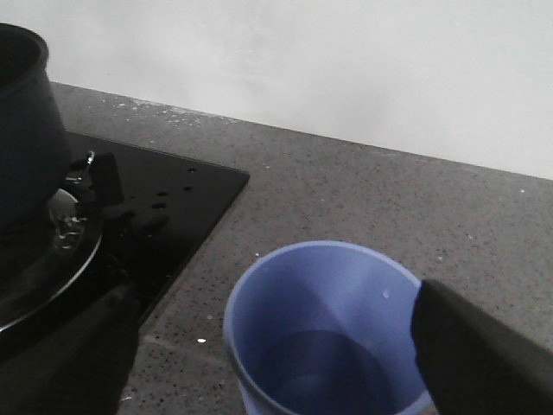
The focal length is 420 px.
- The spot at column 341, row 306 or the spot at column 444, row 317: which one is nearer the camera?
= spot at column 444, row 317
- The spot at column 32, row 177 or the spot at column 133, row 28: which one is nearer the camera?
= spot at column 32, row 177
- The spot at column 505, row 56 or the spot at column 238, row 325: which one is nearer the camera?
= spot at column 238, row 325
